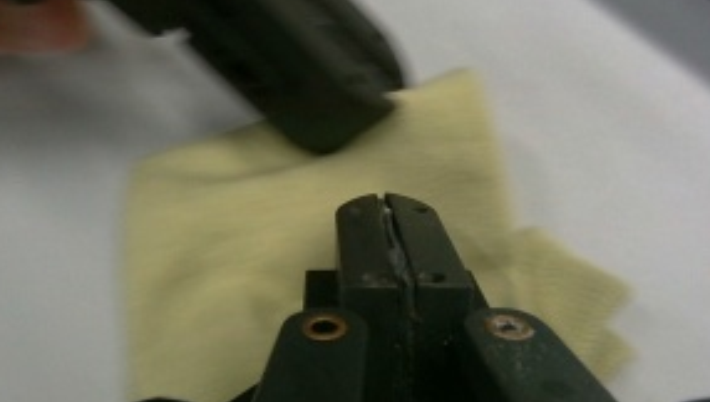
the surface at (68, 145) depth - 14.8 cm
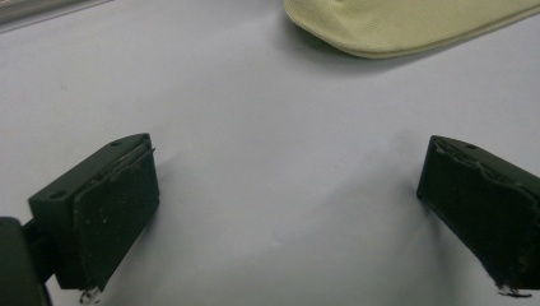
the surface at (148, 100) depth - 10.7 cm
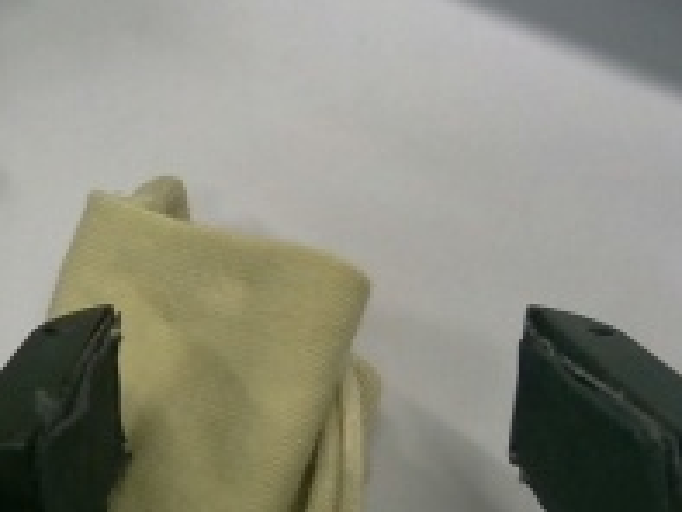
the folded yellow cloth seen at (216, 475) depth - 9.4 cm
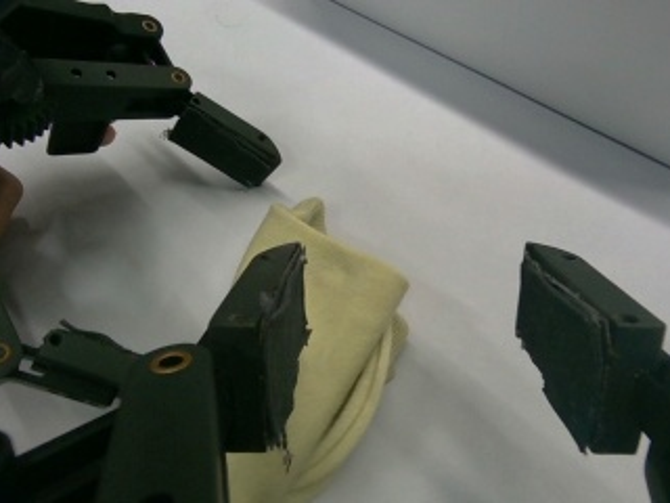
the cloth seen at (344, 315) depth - 12.3 cm
